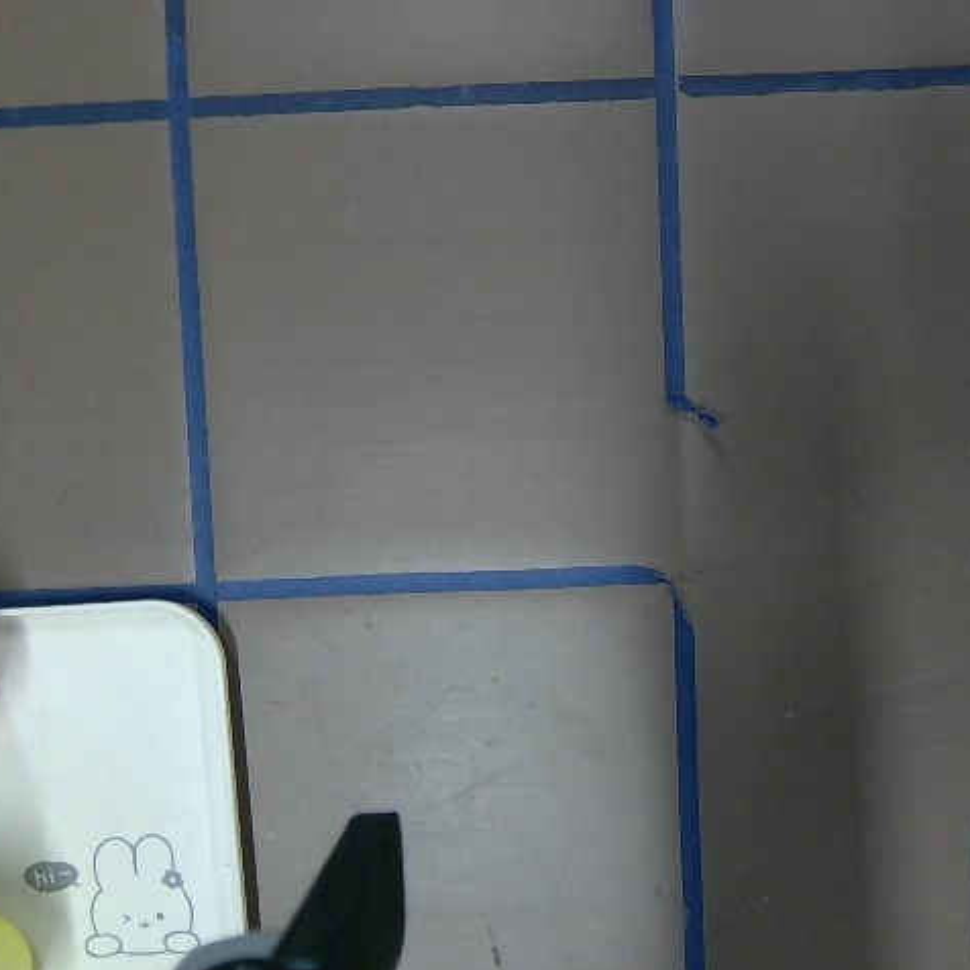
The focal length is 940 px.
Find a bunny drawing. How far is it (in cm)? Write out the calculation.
Position in the image: (143, 915)
Endpoints: (94, 897), (186, 893)
Size in the image = sqrt((186 - 94)^2 + (897 - 893)^2) = 92 px
Actual size ≈ 4.8 cm
Depth = focal length * actual size / size in the image = 940 * 4.8 / 92 = 49.0 cm
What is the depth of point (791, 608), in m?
0.477
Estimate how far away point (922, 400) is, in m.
0.471
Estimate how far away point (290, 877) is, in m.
0.486
